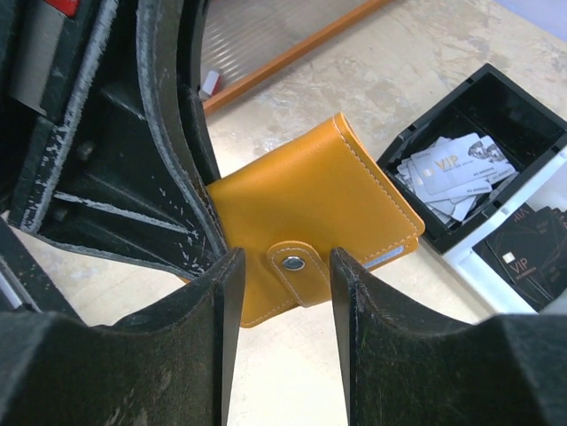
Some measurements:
Query: Measuring in pixels up from the bottom edge of the photo, is the shiny metal snap at a lesser height than the orange leather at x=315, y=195?
[A] yes
[B] no
Result: A
Query: If the items were numbered upward starting from the bottom of the picture, which of the shiny metal snap or the orange leather gets the smaller number?
[A] the shiny metal snap
[B] the orange leather
Result: A
